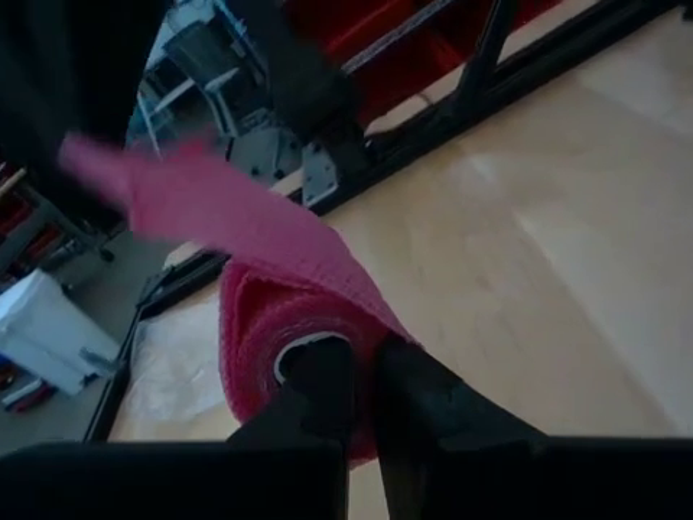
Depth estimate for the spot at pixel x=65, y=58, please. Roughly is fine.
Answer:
It's about 5 in away.
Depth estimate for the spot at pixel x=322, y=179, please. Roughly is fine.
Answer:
It's about 24 in away.
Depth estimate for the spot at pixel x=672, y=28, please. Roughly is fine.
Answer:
It's about 18 in away.
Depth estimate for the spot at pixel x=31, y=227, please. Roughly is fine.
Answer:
It's about 133 in away.
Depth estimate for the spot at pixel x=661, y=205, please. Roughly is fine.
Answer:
It's about 13 in away.
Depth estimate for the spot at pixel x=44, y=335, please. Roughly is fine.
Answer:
It's about 89 in away.
